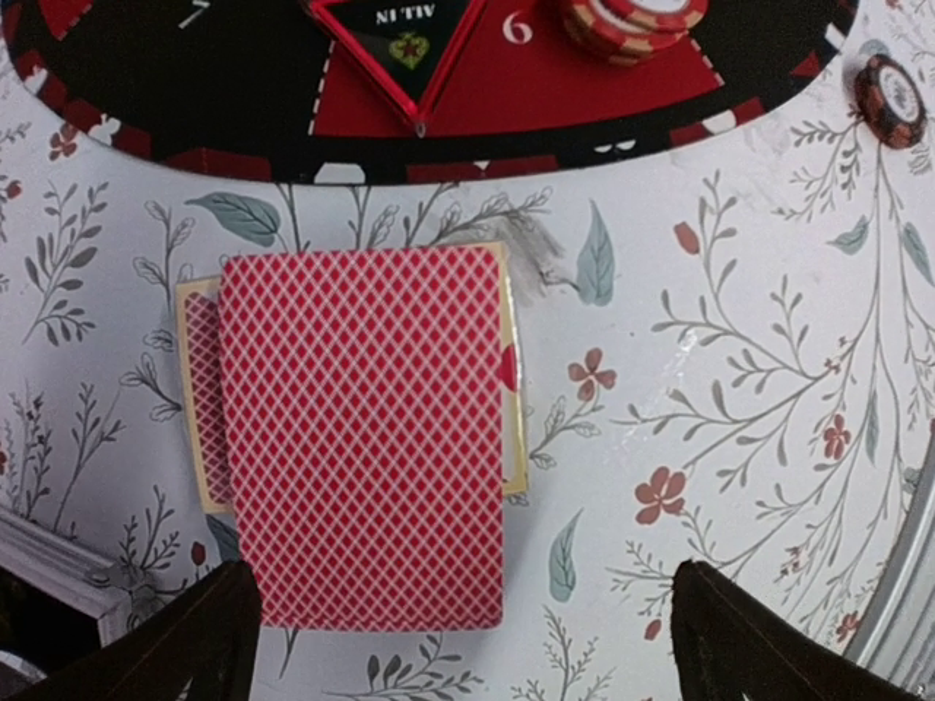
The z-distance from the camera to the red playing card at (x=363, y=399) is 10.5 centimetres.
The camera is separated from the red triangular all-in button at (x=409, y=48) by 13.6 centimetres.
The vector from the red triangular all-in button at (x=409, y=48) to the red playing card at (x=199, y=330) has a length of 10.4 centimetres.
